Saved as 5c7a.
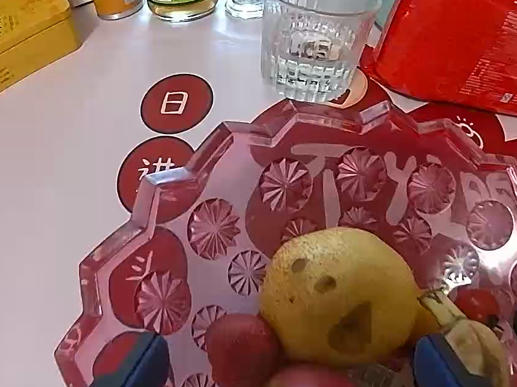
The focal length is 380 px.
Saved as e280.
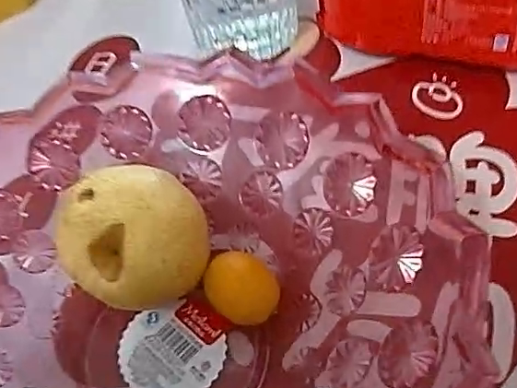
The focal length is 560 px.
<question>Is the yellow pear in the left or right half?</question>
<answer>left</answer>
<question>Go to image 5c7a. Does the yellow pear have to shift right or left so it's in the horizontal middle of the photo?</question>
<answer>left</answer>
